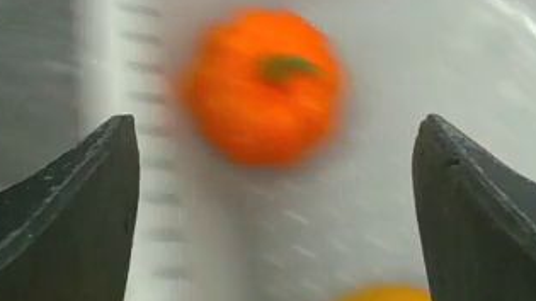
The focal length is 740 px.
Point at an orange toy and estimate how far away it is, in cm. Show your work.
Location: (264, 87)
Opposite edges: (181, 89), (342, 89)
Span in the image = 342 - 181 = 161 px
True span ≈ 8.0 cm
Distance from the camera = focal length * true span / span in the image = 740 * 8.0 / 161 = 36.8 cm
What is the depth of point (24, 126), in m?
0.391
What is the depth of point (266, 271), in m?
0.366
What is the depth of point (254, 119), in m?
0.346
